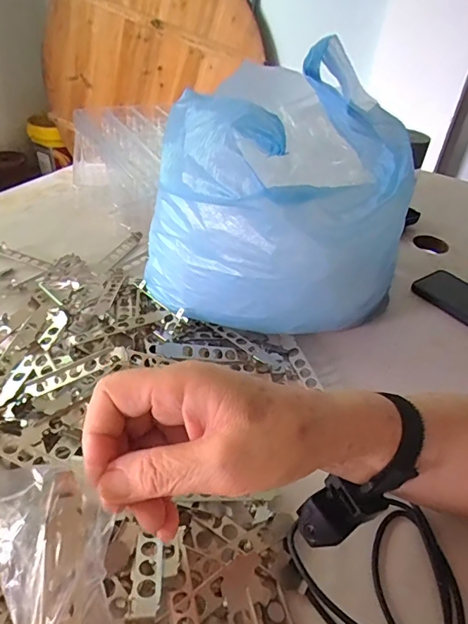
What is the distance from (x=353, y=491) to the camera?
0.31 m

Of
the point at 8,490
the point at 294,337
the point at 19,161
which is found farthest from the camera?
the point at 19,161

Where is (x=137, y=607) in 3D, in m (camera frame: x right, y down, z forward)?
(-0.061, 0.189, 0.282)

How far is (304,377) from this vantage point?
1.635 ft

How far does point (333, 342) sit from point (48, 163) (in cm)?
216.7

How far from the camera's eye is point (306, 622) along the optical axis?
319 mm

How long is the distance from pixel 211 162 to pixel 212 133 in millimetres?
28

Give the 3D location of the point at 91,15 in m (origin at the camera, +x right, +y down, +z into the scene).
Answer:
(-0.591, -1.228, 1.831)

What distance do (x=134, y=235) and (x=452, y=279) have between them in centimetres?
48.4

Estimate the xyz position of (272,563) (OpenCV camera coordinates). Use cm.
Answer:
(3.1, 20.1, 35.2)

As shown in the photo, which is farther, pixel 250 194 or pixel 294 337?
pixel 294 337

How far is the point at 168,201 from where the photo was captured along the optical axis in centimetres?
48.5

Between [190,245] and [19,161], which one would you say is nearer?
[190,245]

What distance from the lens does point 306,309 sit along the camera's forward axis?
0.47m

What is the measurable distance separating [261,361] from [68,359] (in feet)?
0.67

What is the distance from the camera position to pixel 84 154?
772 millimetres

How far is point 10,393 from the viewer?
42.0 cm

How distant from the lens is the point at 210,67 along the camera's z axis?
179.7 cm

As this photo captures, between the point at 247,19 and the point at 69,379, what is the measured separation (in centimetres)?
168.4

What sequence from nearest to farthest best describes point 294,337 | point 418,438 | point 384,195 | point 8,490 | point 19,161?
1. point 418,438
2. point 8,490
3. point 384,195
4. point 294,337
5. point 19,161

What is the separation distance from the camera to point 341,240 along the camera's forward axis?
0.43 meters

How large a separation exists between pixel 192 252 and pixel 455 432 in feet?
0.96
